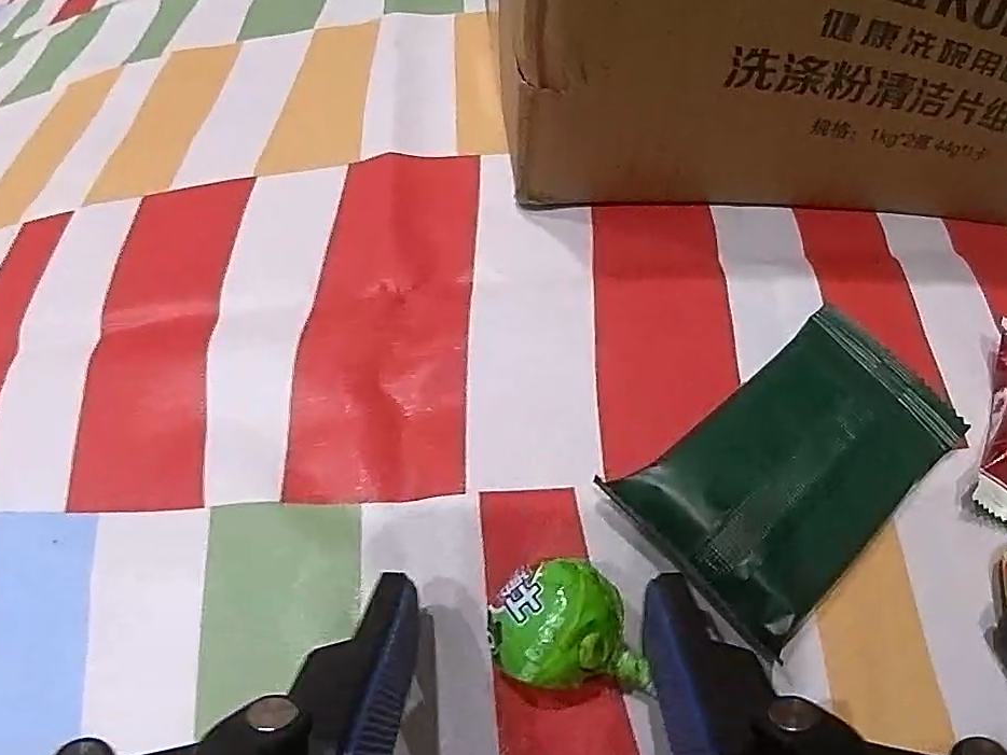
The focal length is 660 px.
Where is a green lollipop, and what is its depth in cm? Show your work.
Pixel: (557, 635)
Edge pixels: (487, 624), (625, 624)
Size in the image = 625 − 487 = 138 px
Physical size ≈ 2.4 cm
Distance = focal length × physical size ÷ size in the image = 660 × 2.4 ÷ 138 = 11.5 cm
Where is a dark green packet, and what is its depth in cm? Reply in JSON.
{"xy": [787, 488], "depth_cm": 13.4}
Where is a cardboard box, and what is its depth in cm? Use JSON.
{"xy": [819, 3], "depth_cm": 12.2}
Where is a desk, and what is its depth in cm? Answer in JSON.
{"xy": [0, 337], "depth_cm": 15.8}
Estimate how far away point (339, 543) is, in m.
0.134
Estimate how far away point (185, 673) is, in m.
0.118
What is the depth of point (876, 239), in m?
0.187
